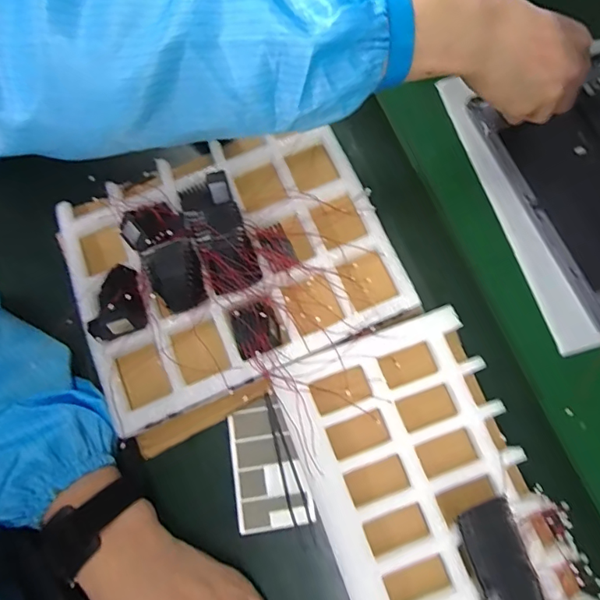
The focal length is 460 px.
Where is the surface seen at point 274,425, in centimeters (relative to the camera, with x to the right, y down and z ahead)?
(-2.0, 10.0, 36.9)

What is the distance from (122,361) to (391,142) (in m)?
0.306

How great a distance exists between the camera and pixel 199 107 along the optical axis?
280 mm

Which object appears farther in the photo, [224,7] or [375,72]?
[375,72]

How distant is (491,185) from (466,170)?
27 millimetres

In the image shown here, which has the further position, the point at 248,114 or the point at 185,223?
the point at 185,223

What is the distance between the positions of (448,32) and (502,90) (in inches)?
3.26

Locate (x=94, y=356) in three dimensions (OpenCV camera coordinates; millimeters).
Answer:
(-157, 43, 354)

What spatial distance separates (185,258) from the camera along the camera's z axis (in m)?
0.357

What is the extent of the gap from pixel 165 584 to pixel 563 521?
265 millimetres

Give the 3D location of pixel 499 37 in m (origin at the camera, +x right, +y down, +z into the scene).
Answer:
(0.138, -0.181, 0.319)

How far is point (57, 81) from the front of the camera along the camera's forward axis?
0.248 meters

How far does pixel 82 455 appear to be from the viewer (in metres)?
0.318

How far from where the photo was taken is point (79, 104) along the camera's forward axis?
25.6 cm

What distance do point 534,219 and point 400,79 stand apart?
0.193 metres

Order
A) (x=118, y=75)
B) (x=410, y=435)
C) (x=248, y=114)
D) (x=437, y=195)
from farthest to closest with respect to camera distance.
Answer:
(x=437, y=195) → (x=410, y=435) → (x=248, y=114) → (x=118, y=75)

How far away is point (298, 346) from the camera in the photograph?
356 mm

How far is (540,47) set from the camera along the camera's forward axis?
33.9cm

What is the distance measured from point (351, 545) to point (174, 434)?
15.6 cm

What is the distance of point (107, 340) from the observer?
361 mm

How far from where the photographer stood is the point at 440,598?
0.314m

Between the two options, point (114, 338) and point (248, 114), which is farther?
point (114, 338)

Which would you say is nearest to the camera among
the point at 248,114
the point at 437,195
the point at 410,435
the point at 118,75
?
the point at 118,75
